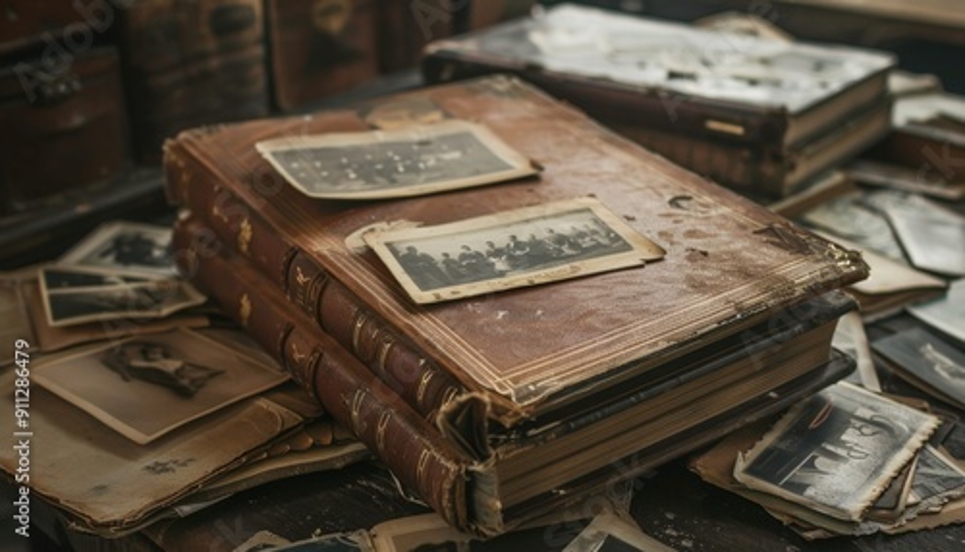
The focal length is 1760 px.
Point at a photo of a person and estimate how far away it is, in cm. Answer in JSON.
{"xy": [155, 381], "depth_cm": 84.3}
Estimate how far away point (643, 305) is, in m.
0.771
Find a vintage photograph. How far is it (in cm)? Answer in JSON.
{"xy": [510, 251], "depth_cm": 81.0}
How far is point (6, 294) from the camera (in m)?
0.919
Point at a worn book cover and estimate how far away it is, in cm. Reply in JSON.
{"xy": [531, 327], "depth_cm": 75.3}
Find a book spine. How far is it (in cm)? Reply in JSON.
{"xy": [614, 97], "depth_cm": 104.1}
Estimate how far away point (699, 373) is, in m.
0.766
